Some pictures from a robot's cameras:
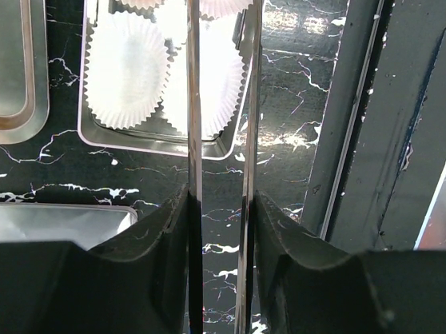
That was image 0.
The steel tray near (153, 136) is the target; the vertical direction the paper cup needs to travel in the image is down.
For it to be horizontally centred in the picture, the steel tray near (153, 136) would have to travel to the right.
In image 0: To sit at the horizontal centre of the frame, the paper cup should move right.
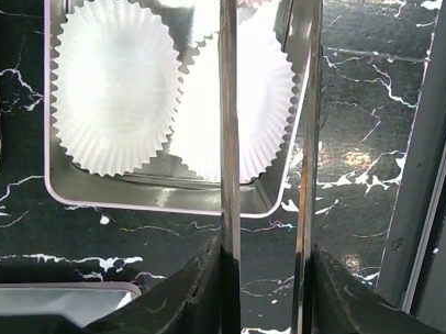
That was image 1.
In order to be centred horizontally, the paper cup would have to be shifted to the right.
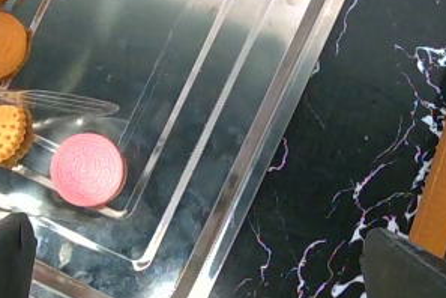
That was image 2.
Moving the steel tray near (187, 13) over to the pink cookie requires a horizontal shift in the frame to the left.
